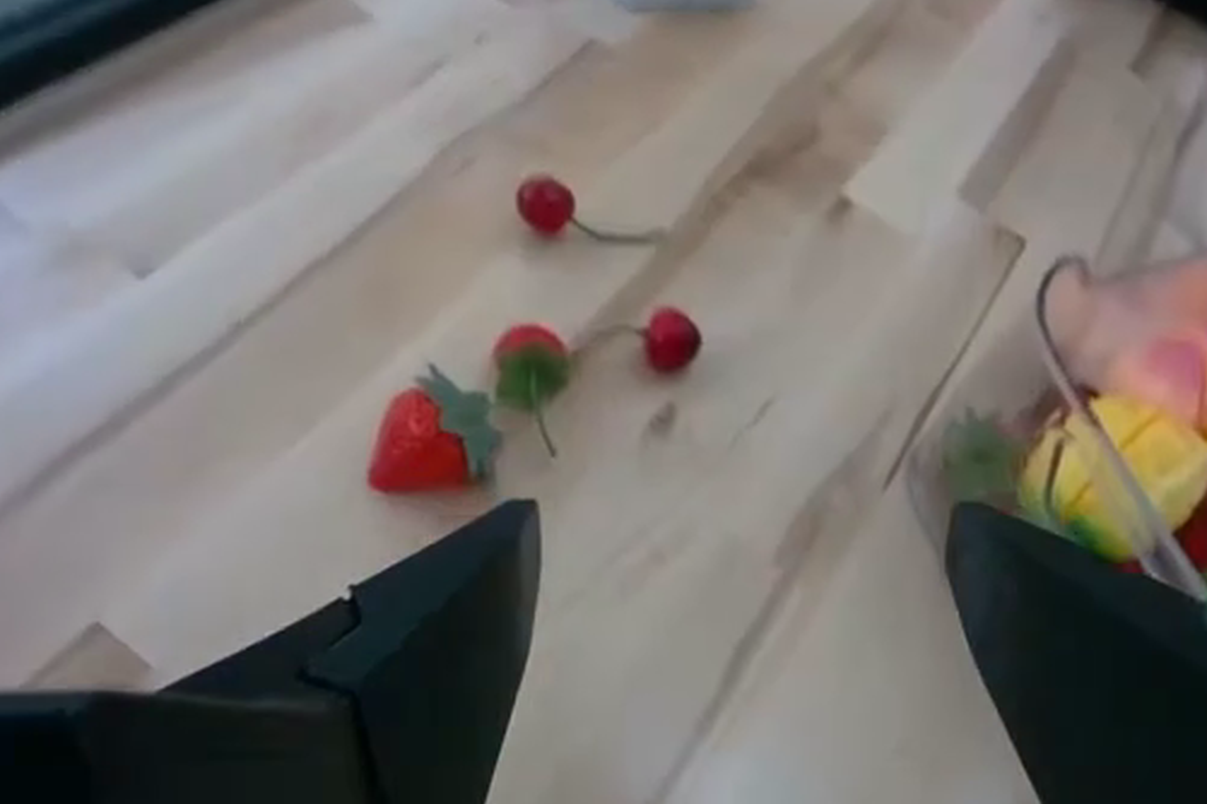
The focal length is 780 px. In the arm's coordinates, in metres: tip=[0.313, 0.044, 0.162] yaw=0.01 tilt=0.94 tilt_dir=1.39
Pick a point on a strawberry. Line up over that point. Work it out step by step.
Strawberry: at (425, 434)
Spot straight below the gripper: (585, 728)
Gap right in the image ≈ -0.060 m
Gap up in the image ≈ 0.079 m
Image right, in the arm's axes = (cos(yaw), sin(yaw)) = (cos(0.01), sin(0.01)) = (1.000, 0.010)
Image up, in the arm's axes = (-sin(yaw), cos(yaw)) = (-0.010, 1.000)
Move = gap right × image right + gap up × image up = -0.060 × (1.000, 0.010) + 0.079 × (-0.010, 1.000) = (-0.061, 0.078) m
New position = tip + move = (0.313, 0.044) + (-0.061, 0.078) = (0.252, 0.122) m
Distance to move = √((-0.061)² + 0.078²) = 0.099 m
Lined up before the move (within 0.02 m)? 0.099 ≥ 0.02, so no
